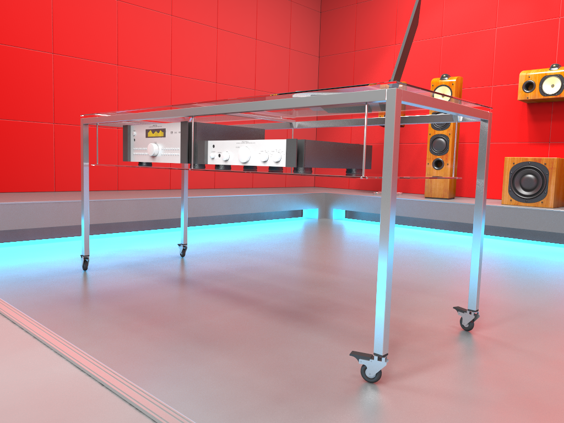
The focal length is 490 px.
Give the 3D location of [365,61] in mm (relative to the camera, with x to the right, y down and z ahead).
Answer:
(896, -1602, 5213)

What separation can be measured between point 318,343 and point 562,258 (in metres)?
2.18

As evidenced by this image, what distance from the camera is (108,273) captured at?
2.16m

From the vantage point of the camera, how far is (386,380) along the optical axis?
3.80 feet

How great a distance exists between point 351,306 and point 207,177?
310 cm

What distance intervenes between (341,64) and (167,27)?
6.79ft

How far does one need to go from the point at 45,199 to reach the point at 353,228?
7.43ft

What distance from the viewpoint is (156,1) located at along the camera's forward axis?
409cm

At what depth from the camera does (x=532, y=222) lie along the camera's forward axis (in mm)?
3413

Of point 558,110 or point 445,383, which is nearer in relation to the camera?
point 445,383

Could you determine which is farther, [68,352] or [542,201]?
[542,201]

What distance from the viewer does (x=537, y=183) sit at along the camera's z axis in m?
3.56

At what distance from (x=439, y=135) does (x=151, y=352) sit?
3.43 m

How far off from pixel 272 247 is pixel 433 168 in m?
1.87

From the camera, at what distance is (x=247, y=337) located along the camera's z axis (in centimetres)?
142

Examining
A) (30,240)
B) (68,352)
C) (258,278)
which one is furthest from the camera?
(30,240)

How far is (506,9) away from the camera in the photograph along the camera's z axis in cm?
421

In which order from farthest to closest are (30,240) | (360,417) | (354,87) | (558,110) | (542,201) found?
(558,110) → (542,201) → (30,240) → (354,87) → (360,417)

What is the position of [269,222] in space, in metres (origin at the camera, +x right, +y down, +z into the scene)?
(-0.11, 0.09, 4.25)

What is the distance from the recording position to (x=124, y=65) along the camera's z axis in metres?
3.93

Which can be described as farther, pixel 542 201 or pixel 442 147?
pixel 442 147

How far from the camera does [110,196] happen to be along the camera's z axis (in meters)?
3.35

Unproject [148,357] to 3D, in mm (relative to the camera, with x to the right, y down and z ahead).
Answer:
(-343, 374, 1254)
